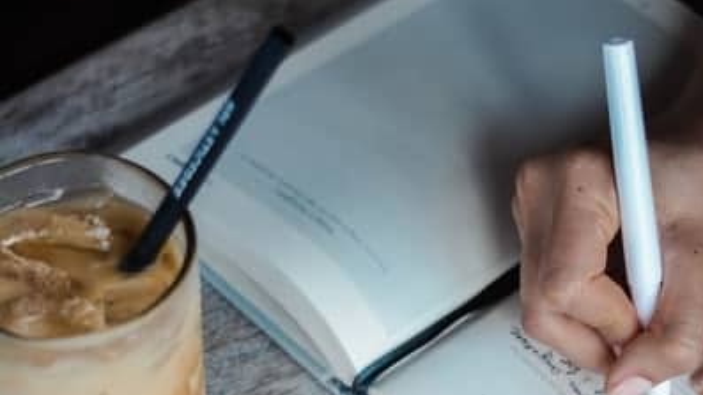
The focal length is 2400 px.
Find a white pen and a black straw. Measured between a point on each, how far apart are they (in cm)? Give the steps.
White pen: pixel (634, 188), depth ≈ 83.2 cm
Black straw: pixel (208, 151), depth ≈ 76.2 cm
Offset in the image plane ≈ 14.1 cm
Depth offset = 83.2 - 76.2 = 7.0 cm
Distance = √(offset in the image plane² + depth offset²) = √(14.1² + 7.0²) = 15.7 cm
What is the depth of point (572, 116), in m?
0.962
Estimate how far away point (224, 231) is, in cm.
89.0
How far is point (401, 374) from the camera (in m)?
0.863
